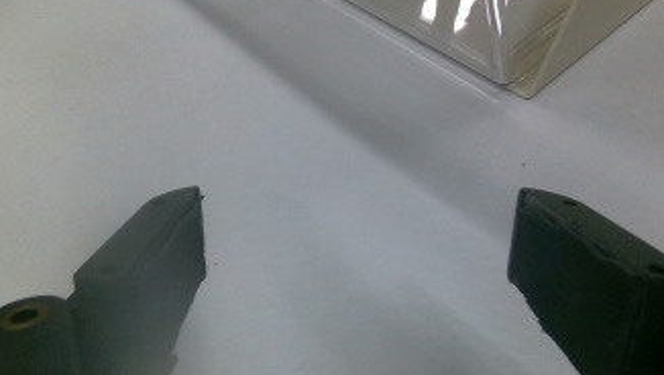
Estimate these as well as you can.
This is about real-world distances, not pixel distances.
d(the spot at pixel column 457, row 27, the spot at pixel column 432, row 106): 5.4 cm.
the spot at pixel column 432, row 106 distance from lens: 18.5 cm.
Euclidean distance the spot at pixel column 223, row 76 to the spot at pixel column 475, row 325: 15.1 cm.
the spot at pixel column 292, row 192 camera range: 16.1 cm.
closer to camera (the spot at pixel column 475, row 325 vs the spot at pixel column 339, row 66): The spot at pixel column 475, row 325.
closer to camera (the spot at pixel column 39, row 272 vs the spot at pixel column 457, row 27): The spot at pixel column 39, row 272.
